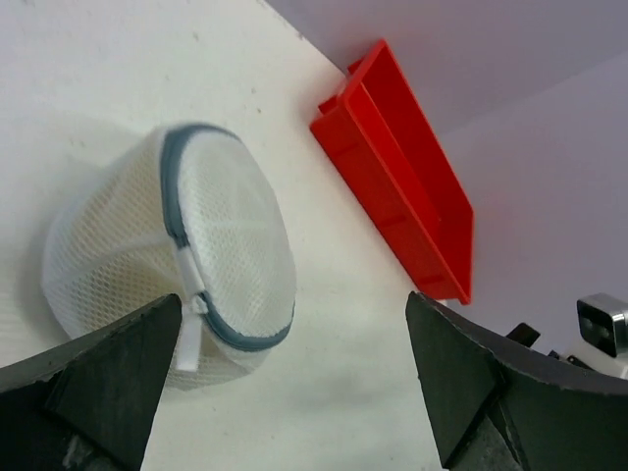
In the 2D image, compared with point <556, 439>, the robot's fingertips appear higher.
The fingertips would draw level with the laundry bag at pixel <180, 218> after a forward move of 6 centimetres.
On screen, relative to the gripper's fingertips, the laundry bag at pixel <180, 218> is higher.
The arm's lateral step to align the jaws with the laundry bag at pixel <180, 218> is 6 centimetres left.
